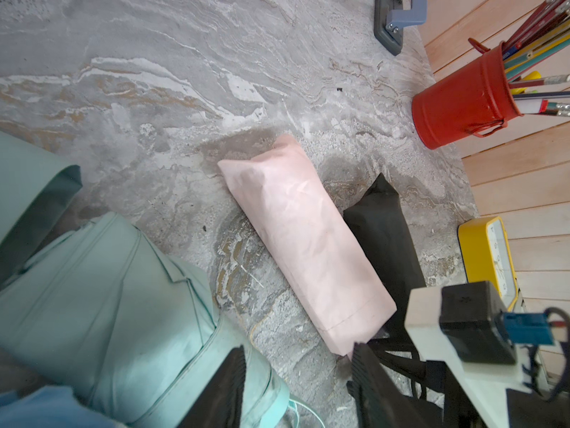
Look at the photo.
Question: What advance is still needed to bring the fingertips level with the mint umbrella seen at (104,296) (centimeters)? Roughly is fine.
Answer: 2

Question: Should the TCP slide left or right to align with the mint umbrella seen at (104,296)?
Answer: left

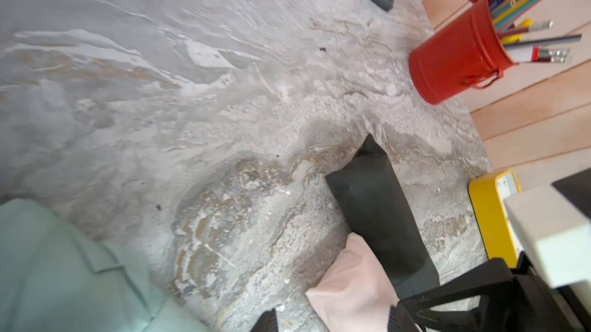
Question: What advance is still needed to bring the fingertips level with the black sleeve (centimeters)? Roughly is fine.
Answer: 13

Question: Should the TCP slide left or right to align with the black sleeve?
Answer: right

